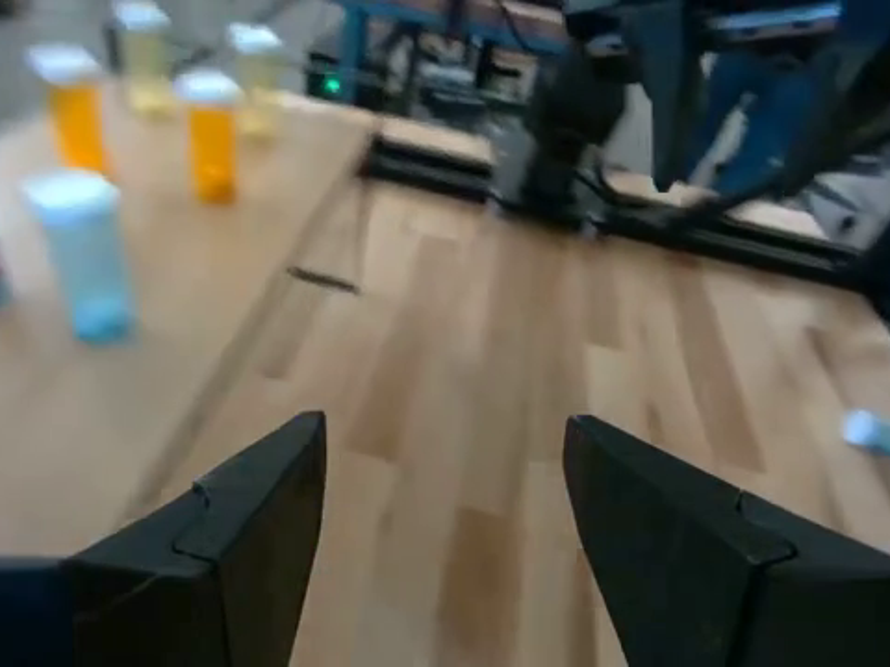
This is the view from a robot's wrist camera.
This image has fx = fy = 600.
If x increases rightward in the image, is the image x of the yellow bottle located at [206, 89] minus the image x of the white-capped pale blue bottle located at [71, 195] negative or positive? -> Positive
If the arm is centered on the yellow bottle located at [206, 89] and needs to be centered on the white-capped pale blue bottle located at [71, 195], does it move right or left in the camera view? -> Left
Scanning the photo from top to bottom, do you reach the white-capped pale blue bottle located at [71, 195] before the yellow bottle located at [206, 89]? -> No
